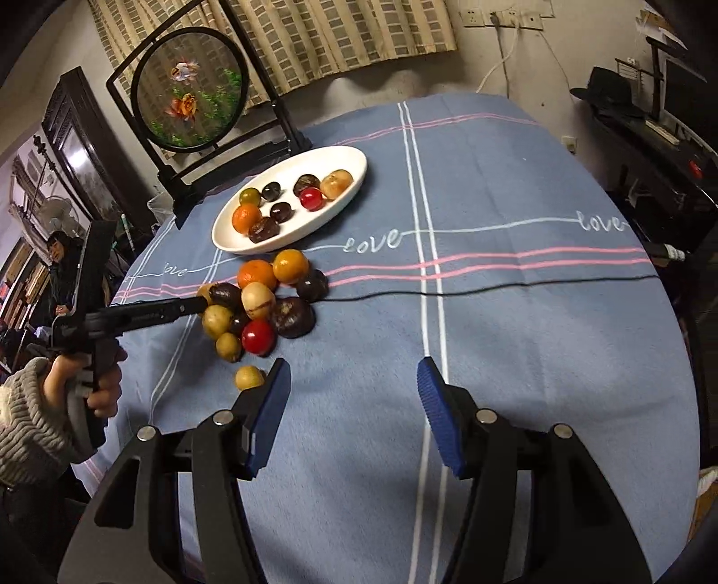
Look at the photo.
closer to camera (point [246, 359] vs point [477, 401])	point [477, 401]
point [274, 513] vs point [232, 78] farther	point [232, 78]
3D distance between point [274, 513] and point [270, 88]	61.0 centimeters
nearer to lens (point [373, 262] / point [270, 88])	point [373, 262]
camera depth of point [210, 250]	41.2 centimeters
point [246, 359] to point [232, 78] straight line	51.0 centimeters
